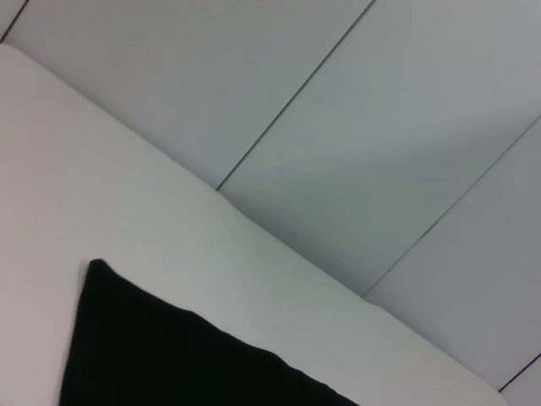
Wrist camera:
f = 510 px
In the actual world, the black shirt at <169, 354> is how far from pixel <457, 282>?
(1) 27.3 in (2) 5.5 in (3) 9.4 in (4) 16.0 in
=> 1
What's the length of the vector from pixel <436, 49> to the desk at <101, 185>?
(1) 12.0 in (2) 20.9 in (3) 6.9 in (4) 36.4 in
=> 2
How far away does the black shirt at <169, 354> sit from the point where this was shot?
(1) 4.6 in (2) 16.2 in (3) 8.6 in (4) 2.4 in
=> 2
